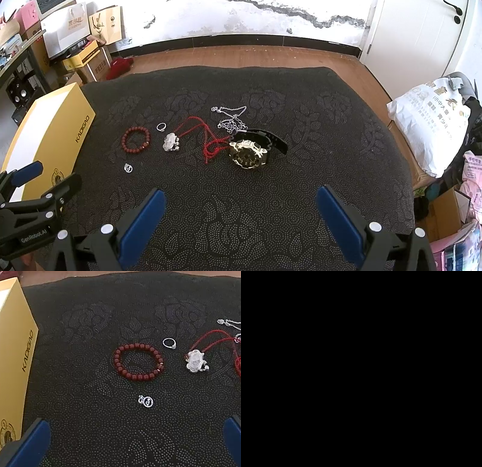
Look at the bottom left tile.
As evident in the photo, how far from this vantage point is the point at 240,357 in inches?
11.21

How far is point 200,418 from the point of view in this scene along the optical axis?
241 millimetres

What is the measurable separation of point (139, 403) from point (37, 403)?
0.134m

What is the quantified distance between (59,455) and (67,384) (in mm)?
97

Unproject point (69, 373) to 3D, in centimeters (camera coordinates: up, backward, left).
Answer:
(-0.6, -29.3, 7.1)

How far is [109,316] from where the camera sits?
35.2 cm

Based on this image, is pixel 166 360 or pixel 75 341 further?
pixel 75 341

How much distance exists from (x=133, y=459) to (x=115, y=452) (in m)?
0.022

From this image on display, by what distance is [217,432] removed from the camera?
0.229 metres

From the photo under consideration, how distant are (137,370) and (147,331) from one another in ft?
0.249

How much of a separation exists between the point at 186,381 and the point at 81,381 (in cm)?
14.2

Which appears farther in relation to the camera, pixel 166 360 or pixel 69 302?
pixel 69 302

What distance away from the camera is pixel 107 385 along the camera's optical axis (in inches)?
10.96

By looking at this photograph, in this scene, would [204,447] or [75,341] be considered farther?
[75,341]

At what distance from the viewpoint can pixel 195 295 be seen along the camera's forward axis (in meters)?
0.376

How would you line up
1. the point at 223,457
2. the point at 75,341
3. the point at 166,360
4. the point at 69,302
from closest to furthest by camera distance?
1. the point at 223,457
2. the point at 166,360
3. the point at 75,341
4. the point at 69,302

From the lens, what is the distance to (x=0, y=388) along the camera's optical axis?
0.673ft

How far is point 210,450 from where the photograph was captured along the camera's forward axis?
0.714 ft

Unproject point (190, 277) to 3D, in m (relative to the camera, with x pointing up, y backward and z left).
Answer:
(0.196, -0.412, -0.149)

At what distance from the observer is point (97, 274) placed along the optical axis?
1.258 m

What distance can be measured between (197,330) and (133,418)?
0.579ft

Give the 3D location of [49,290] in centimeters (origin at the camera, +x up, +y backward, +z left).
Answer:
(16.7, -41.9, 15.5)

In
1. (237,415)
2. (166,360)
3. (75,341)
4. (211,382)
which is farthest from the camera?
(75,341)
